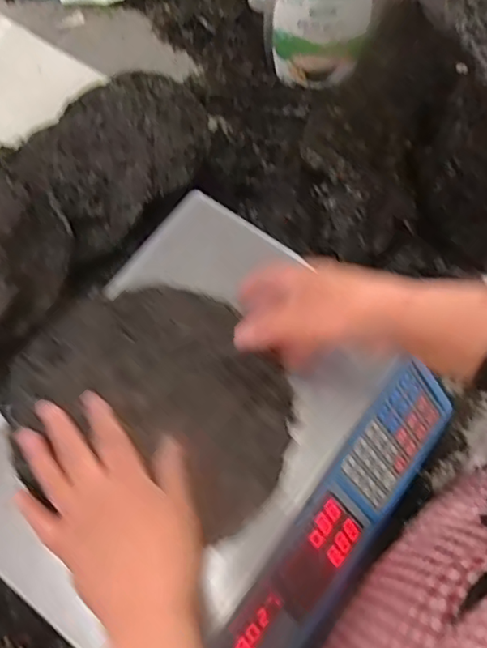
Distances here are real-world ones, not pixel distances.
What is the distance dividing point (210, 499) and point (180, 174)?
0.429 metres

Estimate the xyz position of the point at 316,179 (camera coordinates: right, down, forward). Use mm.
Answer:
(83, -165, 641)

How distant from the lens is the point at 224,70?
0.788 meters

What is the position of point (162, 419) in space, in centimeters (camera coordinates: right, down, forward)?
(-5.9, 6.8, 41.0)

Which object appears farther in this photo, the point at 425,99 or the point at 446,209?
the point at 425,99

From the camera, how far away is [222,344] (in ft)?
1.416

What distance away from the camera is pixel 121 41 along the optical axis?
819 millimetres

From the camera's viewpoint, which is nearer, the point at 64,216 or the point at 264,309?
the point at 264,309

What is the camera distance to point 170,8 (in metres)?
0.818

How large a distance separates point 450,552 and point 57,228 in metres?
0.470

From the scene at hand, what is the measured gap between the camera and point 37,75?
77.4cm

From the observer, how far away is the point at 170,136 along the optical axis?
28.16 inches

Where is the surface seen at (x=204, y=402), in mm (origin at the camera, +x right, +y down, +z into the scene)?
(-29, 56, 413)

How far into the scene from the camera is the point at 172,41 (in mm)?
807

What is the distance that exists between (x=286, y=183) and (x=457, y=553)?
1.425 feet

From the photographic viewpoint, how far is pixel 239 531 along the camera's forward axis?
1.340 feet

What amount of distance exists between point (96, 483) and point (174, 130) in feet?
1.615

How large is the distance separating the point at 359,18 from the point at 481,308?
0.495m

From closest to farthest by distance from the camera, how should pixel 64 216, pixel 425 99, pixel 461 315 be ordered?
pixel 461 315 < pixel 64 216 < pixel 425 99

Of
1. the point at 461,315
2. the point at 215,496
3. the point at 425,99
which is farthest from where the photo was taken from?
the point at 425,99

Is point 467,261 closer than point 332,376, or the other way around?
point 332,376

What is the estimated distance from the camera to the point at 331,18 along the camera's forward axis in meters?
0.661

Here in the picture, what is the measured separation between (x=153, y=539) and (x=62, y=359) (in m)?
0.156
